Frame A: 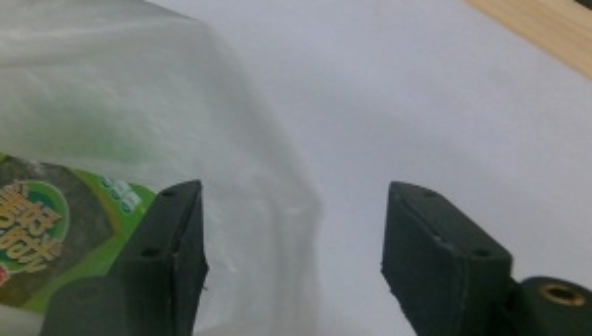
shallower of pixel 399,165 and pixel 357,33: pixel 399,165
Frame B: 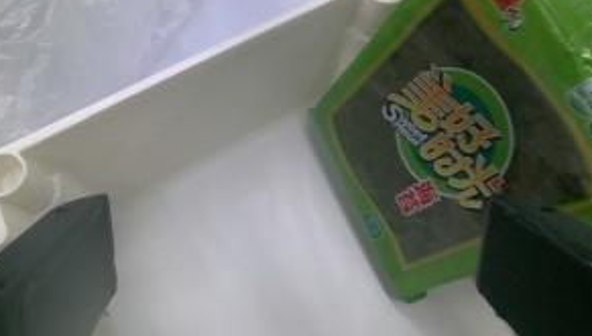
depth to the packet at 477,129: 0.16 meters
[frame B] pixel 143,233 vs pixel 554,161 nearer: pixel 554,161
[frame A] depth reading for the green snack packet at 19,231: 0.21 meters
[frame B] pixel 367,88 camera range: 0.20 meters
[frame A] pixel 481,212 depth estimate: 0.24 meters
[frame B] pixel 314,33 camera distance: 0.20 meters
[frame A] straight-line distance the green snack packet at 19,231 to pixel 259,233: 0.12 meters
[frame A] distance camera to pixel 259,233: 0.23 meters
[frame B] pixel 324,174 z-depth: 0.24 meters
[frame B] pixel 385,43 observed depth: 0.18 meters
